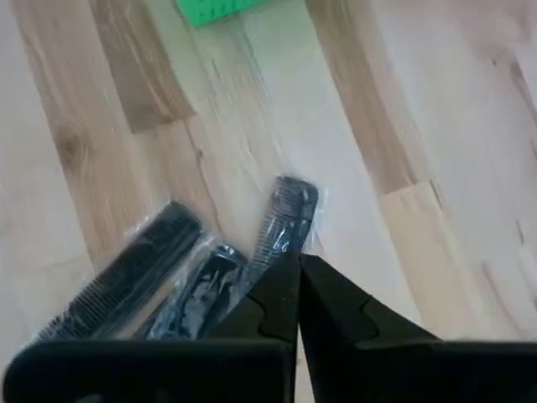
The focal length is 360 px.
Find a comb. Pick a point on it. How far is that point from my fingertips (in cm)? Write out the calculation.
Where the fingertips would meet: at (299, 265), depth ≈ 10.9 cm
Comb: at (104, 306), depth ≈ 20.5 cm
Ahead = object depth − fingertip depth = 20.5 − 10.9 = 9.6 cm
Right of the fingertips ≈ -10.1 cm
Down from the fingertips ≈ 4.0 cm
Straight-line distance = √(ahead² + right² + down²) = √(9.6² + (-10.1)² + 4.0²) = 14.5 cm
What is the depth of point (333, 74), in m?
0.235
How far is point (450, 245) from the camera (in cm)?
23.3
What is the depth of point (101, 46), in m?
0.220
